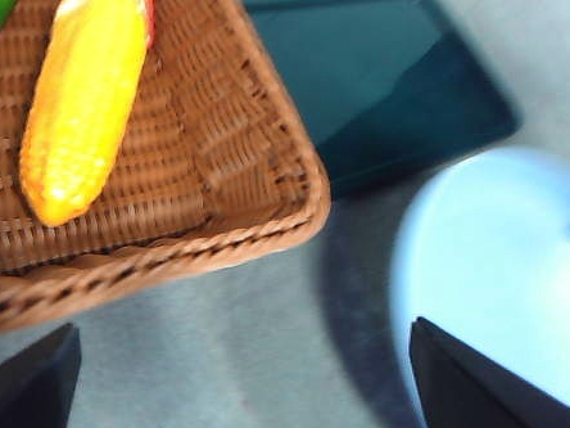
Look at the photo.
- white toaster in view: False
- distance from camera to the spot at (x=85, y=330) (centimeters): 27
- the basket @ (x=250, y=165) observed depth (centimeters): 31
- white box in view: False
